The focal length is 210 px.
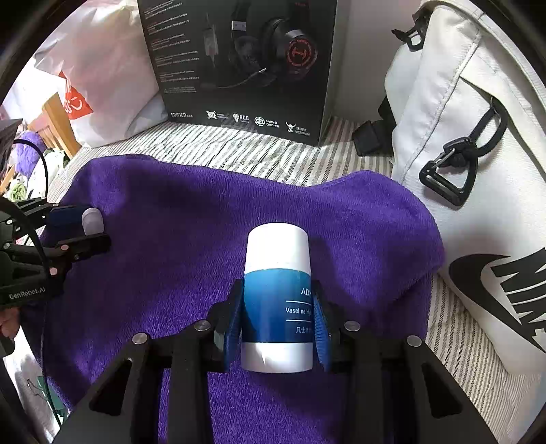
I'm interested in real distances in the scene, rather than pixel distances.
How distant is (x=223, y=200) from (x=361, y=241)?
3.68 inches

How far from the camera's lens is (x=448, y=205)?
0.302ft

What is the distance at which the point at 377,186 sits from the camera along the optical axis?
123 mm

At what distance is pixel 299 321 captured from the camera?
0.087 metres

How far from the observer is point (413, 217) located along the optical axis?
10.7 centimetres

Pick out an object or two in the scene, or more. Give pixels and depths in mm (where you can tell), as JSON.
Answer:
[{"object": "white bag", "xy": [478, 171]}, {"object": "blue-white tube", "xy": [278, 290], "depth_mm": 93}]

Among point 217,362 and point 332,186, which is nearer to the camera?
point 217,362

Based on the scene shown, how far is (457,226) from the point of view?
0.091 metres

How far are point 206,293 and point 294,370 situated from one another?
75 millimetres

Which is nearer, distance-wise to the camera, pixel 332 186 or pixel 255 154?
pixel 332 186

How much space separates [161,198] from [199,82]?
5.40 inches

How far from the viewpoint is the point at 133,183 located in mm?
152

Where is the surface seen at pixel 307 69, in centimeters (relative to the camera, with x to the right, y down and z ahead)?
(2.5, -13.5, 13.5)

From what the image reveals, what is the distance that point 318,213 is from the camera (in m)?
0.125

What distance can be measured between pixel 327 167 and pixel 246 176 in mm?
93

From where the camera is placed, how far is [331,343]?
6.8 centimetres

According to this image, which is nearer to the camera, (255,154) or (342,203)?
(342,203)

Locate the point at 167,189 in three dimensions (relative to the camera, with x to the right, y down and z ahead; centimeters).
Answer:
(-8.6, -3.4, 14.6)
